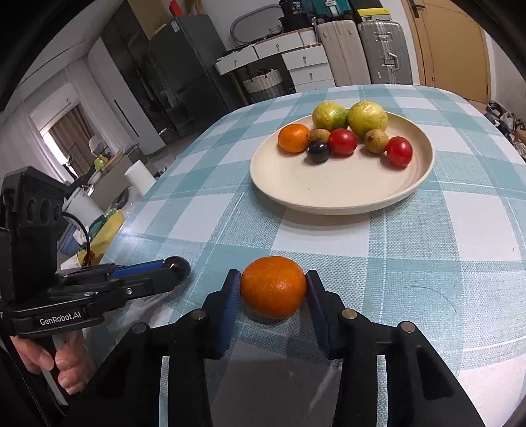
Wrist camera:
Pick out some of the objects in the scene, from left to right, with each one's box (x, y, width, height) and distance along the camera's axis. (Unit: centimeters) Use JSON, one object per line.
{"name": "white drawer cabinet", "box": [215, 46, 43, 29], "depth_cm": 121.3}
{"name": "wicker basket", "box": [243, 70, 43, 32], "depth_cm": 142.5}
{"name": "beige plate", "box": [250, 112, 185, 103], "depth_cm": 17.1}
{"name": "white drawer cabinet", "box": [290, 64, 43, 21], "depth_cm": 121.8}
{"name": "white drawer cabinet", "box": [295, 79, 40, 14], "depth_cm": 129.9}
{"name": "dark round fruit", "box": [306, 139, 24, 24], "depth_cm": 19.7}
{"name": "yellow-green passion fruit", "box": [312, 101, 35, 31], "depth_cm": 20.2}
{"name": "red cherry tomato", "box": [327, 128, 31, 27], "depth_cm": 18.9}
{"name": "yellow-green passion fruit", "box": [347, 101, 41, 37], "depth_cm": 17.9}
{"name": "red cherry tomato", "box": [386, 136, 27, 31], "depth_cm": 15.0}

